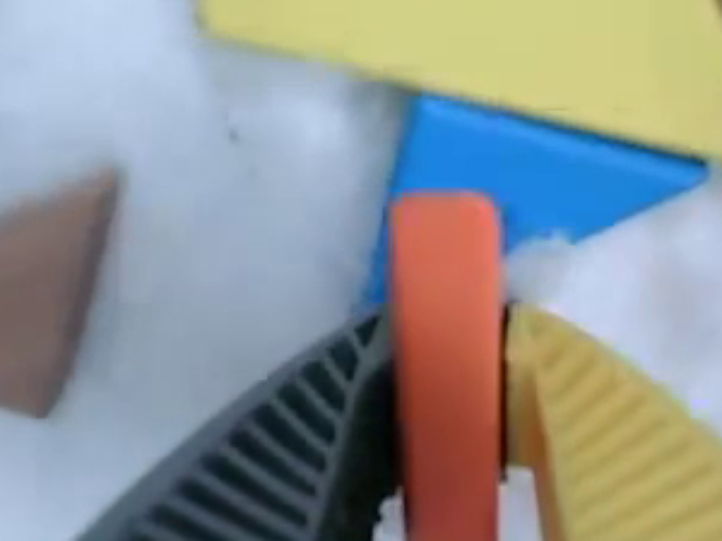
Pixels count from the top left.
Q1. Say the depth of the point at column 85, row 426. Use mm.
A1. 156 millimeters.

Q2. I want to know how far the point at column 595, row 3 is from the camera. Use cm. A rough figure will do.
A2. 11 centimeters.

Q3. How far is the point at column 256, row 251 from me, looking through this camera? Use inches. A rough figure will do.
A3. 6 inches.

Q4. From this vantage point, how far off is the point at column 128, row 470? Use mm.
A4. 158 millimeters.

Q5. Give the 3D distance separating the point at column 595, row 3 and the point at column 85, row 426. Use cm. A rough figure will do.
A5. 9 centimeters.

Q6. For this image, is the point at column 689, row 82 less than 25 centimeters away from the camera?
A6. Yes.

